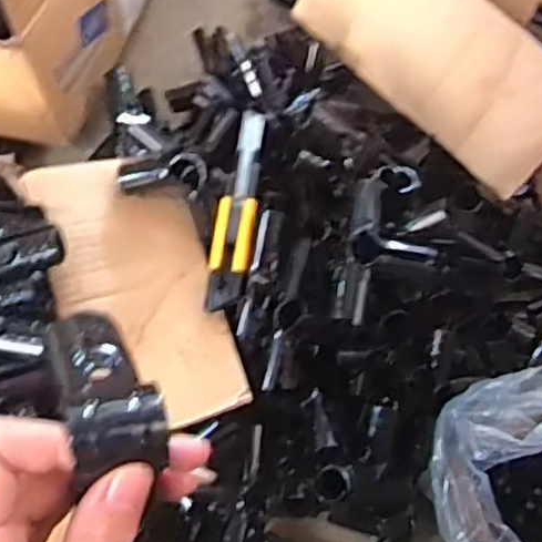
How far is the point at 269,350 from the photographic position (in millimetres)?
643

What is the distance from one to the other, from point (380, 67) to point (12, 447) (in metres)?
0.640

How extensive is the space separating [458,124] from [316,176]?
0.171 metres

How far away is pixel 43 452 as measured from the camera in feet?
0.795

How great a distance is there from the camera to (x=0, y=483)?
237 mm

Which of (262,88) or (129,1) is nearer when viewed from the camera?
(262,88)

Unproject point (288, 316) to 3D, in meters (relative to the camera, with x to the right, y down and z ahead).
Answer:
(0.017, 0.040, 0.637)

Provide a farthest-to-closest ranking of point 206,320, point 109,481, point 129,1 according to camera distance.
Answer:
point 129,1
point 206,320
point 109,481

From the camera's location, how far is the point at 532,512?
0.650 metres

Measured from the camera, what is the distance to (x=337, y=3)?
30.72 inches

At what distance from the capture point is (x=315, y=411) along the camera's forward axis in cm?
64.6

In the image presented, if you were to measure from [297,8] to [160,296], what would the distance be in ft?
1.140

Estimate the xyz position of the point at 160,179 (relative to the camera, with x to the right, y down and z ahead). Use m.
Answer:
(-0.095, -0.079, 0.663)

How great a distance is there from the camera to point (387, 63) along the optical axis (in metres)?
0.780

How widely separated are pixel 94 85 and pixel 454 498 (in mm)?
551

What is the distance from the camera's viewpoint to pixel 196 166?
66.2 cm

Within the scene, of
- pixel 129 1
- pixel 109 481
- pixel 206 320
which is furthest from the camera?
pixel 129 1

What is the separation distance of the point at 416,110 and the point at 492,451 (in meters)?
0.372

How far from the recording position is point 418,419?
0.654 m

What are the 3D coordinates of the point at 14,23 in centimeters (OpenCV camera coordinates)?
(-21.7, -21.1, 67.5)

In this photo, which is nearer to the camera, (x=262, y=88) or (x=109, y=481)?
(x=109, y=481)

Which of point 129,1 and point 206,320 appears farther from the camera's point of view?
point 129,1

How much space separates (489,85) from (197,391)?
0.417 m
